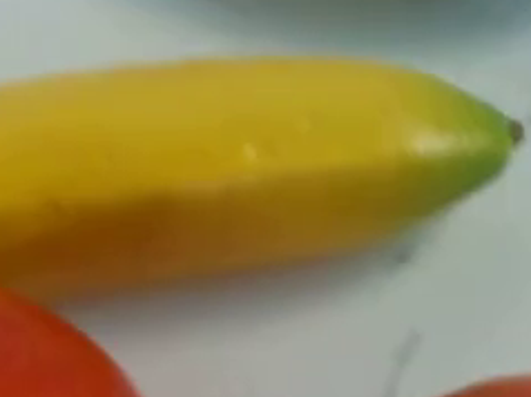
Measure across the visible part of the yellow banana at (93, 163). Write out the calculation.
Physical size ≈ 3.7 cm
Opposite edges: (81, 74), (112, 291)
Size in pixels = √((112 − 81)² + (291 − 74)²) = 219 px
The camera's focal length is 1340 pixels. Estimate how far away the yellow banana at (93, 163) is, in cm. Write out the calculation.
Distance from the camera = focal length × physical size ÷ size in pixels = 1340 × 3.7 ÷ 219 = 22.6 cm
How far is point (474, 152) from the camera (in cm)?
23.3
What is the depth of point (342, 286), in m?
0.252
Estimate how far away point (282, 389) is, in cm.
24.6
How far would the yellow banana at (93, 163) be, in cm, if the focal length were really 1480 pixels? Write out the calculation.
Distance from the camera = focal length × physical size ÷ size in pixels = 1480 × 3.7 ÷ 219 = 25.0 cm
